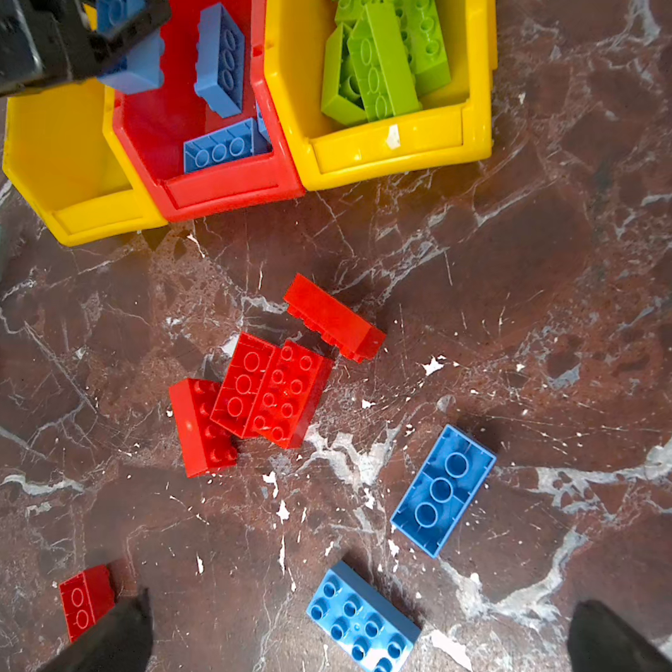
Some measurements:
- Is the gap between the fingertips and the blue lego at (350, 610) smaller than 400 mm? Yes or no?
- Yes
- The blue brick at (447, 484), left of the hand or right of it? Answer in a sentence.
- The side of the gripper that the blue brick at (447, 484) is on is the right.
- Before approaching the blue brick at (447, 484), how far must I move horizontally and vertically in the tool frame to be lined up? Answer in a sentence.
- The sideways and vertical offset from the gripper's axis to the blue brick at (447, 484) is 0.053 m to the right and 0.076 m down.
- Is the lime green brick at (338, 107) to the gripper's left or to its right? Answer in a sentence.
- In this image, the lime green brick at (338, 107) sits on the gripper's left.
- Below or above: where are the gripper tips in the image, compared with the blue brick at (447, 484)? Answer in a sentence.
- The gripper tips appear below the blue brick at (447, 484) in the image.
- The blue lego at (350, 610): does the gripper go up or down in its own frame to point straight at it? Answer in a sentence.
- In gripper coordinates, pointing straight at the blue lego at (350, 610) requires the gripper to move down.
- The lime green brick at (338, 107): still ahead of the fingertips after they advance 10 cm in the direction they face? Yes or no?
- Yes
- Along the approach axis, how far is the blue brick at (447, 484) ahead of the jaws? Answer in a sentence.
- Only counting the approach direction, the blue brick at (447, 484) is forward of the fingertip plane by 0.133 m.
